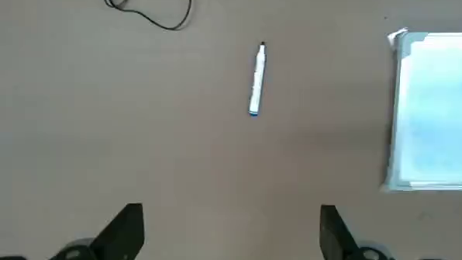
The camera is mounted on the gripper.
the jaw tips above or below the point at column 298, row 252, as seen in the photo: above
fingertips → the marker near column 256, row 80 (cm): 41.6
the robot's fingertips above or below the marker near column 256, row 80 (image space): below
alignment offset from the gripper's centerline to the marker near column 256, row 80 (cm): right by 1.4, up by 5.6
